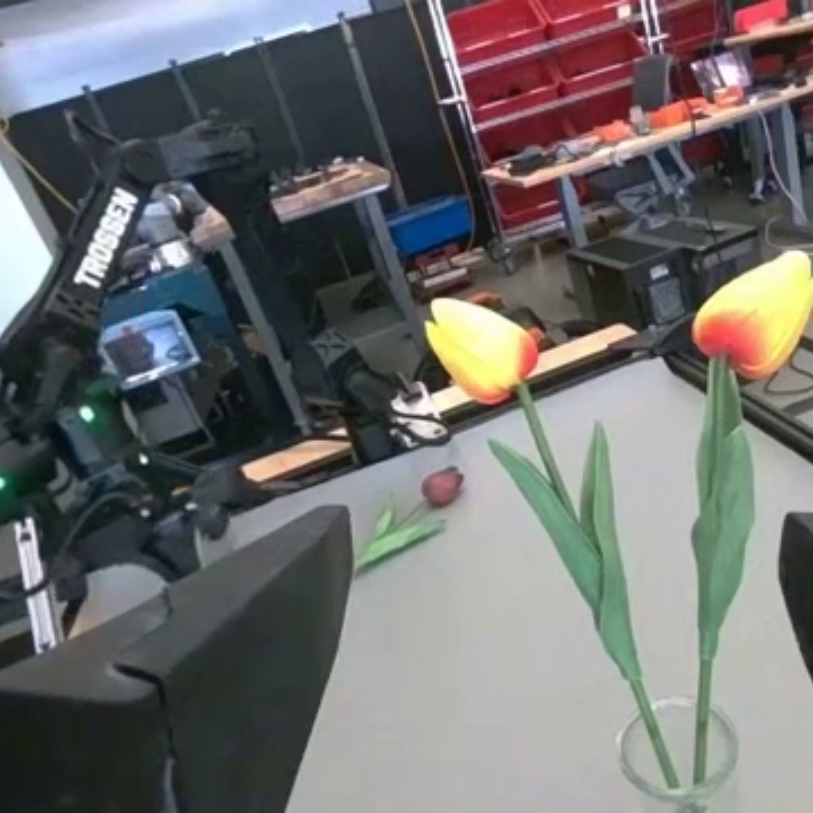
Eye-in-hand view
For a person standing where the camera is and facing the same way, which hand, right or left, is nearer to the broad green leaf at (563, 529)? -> Right.
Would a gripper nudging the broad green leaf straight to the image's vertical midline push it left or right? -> Left.
